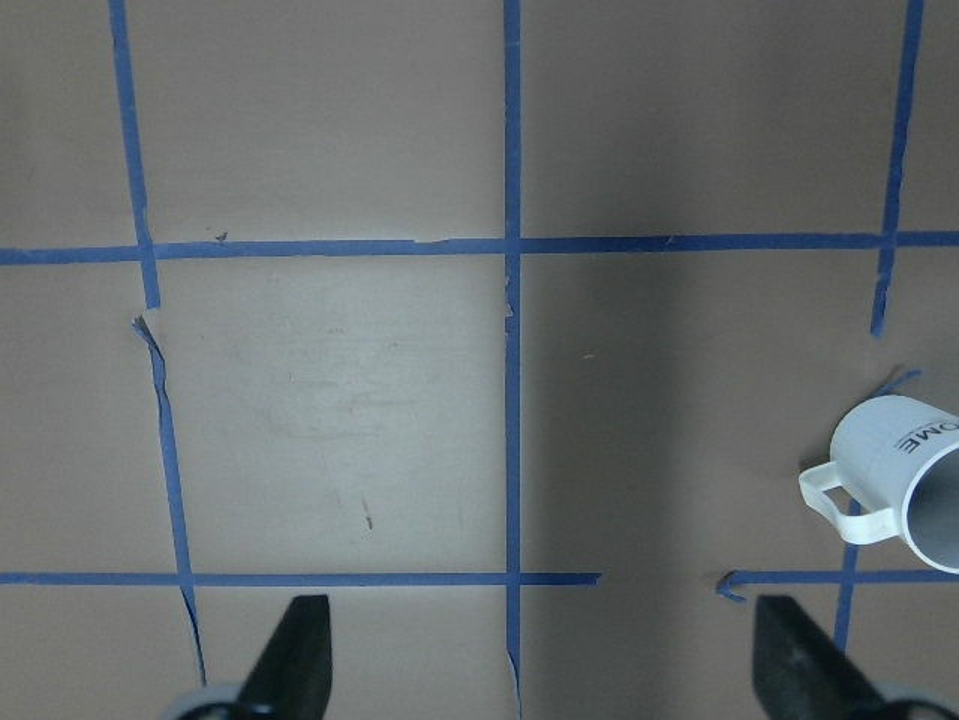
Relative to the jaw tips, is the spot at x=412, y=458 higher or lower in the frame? higher
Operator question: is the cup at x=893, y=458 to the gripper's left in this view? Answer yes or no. no
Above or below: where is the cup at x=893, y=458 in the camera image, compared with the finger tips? above
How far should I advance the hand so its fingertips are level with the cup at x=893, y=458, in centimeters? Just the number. 24.4
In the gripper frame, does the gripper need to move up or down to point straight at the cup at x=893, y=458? down
